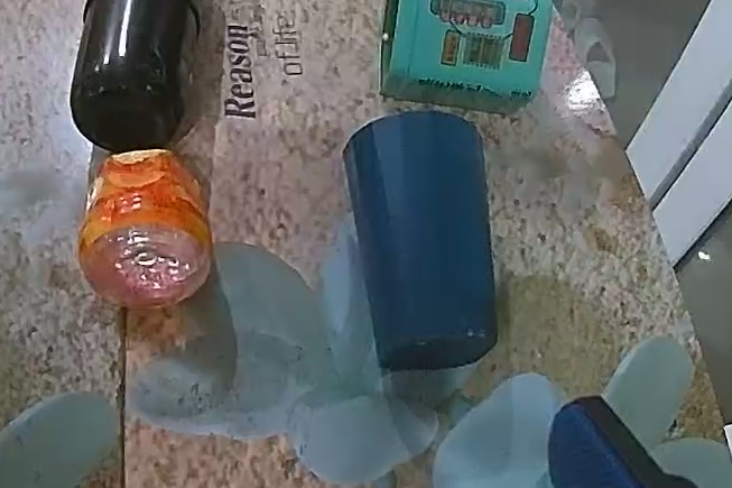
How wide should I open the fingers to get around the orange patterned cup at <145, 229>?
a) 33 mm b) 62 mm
b
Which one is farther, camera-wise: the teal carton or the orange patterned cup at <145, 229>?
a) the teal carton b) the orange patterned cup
a
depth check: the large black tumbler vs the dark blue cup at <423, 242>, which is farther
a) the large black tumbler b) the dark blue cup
a
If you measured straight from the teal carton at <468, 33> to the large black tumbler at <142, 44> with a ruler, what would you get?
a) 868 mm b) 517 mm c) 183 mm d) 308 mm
c
